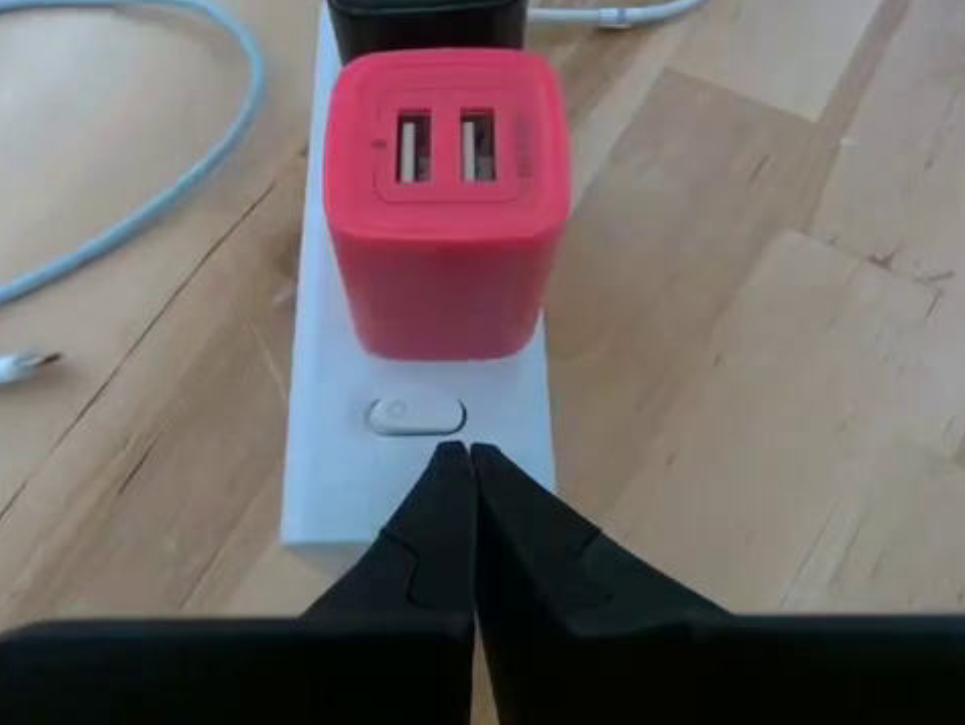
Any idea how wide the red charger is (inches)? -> 1.2
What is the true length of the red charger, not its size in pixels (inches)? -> 1.9
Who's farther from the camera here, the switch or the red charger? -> switch
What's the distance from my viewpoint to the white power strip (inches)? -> 4.4
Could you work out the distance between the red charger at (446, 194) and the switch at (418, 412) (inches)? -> 1.6
